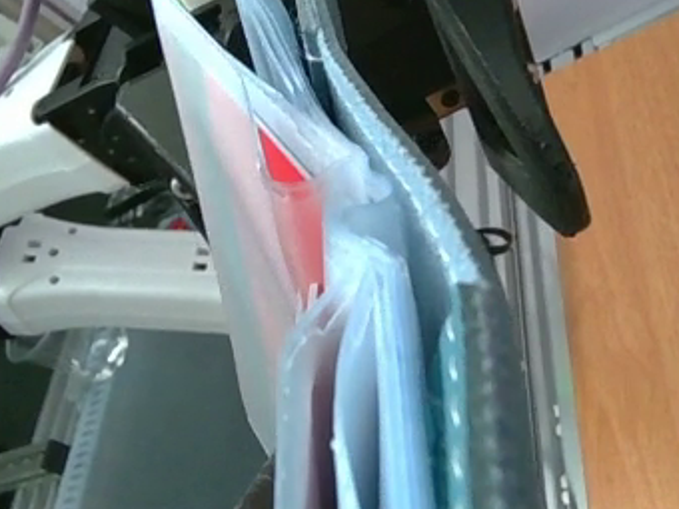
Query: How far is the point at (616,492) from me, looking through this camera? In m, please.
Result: approximately 0.443 m
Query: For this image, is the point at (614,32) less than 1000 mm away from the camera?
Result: yes
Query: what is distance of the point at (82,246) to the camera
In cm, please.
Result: approximately 46.8 cm
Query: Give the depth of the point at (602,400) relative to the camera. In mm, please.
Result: approximately 474 mm
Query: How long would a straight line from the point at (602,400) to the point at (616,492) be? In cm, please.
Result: approximately 5.5 cm
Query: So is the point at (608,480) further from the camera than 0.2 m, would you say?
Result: yes
